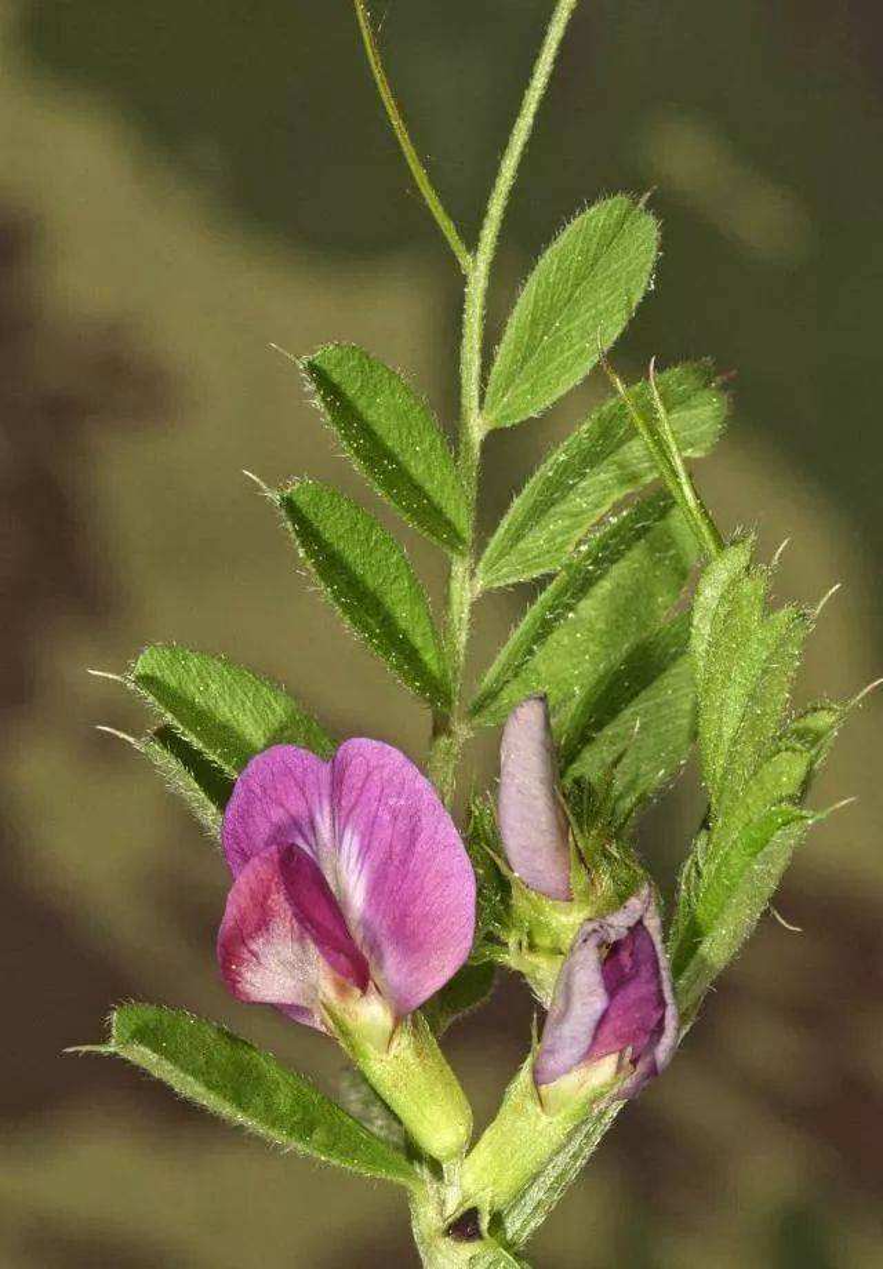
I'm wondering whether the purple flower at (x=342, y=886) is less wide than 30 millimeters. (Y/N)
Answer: Y
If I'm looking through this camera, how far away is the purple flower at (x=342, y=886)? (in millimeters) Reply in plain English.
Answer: The purple flower at (x=342, y=886) sits 158 millimeters from the camera.
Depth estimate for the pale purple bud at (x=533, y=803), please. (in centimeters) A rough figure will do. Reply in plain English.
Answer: Measured from the camera, the pale purple bud at (x=533, y=803) is 15 centimeters away.
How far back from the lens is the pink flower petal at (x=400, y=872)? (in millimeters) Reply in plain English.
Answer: In camera coordinates, the pink flower petal at (x=400, y=872) has a depth of 153 millimeters.
